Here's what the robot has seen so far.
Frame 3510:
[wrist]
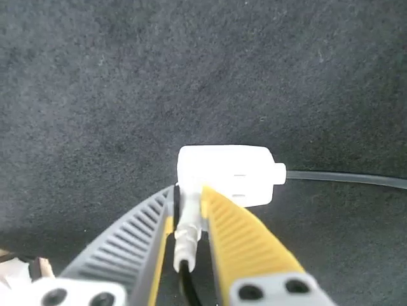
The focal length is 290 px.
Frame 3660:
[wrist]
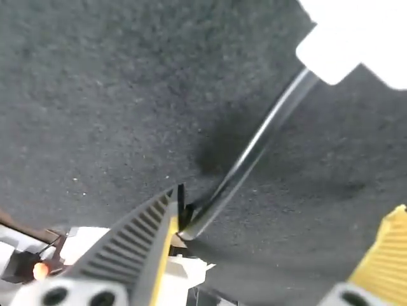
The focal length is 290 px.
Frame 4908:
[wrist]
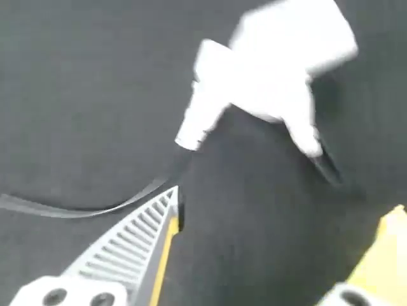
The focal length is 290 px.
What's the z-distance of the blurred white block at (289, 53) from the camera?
13.6 cm
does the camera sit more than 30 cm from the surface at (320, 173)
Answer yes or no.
no
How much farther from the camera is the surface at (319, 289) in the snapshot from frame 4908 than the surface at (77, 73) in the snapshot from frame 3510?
3.8 cm
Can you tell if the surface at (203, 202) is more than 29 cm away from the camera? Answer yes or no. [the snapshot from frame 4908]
no
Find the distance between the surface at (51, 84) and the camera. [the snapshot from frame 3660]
10.4 cm
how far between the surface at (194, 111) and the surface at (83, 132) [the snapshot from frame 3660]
5.1 cm
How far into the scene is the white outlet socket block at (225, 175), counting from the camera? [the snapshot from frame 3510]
15.0 cm
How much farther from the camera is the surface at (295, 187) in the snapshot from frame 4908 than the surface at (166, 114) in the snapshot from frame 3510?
2.7 cm
